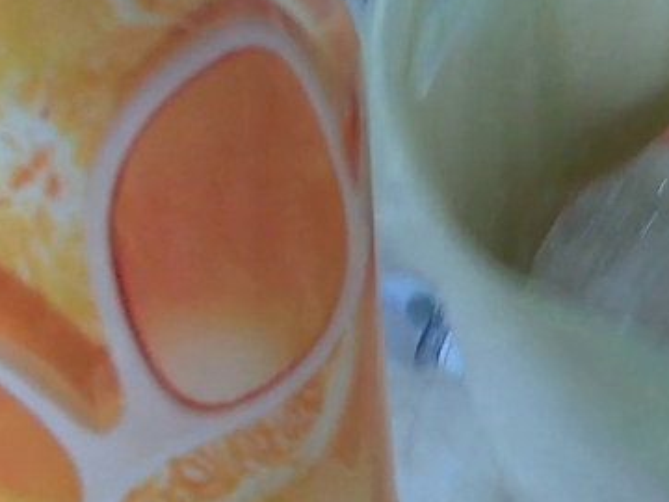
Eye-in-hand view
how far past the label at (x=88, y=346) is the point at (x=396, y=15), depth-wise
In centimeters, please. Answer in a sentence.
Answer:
The difference in camera distance, the point at (x=396, y=15) minus the label at (x=88, y=346), is 17.4 centimetres.
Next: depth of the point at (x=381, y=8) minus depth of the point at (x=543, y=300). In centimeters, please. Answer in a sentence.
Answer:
The depth gap between the point at (x=543, y=300) and the farther point at (x=381, y=8) is 5.8 centimetres.
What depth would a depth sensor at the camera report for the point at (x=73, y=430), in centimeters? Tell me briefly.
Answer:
The depth of the point at (x=73, y=430) is 4.8 centimetres.
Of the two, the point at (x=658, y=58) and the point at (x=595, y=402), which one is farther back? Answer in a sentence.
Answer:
Between the point at (x=658, y=58) and the point at (x=595, y=402), the more distant from the lens is the point at (x=658, y=58).
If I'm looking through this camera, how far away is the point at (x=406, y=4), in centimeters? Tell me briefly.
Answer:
The point at (x=406, y=4) sits 22.9 centimetres from the camera.
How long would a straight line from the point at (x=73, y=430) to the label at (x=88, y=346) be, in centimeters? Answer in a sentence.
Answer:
The distance separating the point at (x=73, y=430) and the label at (x=88, y=346) is roughly 0.6 centimetres.
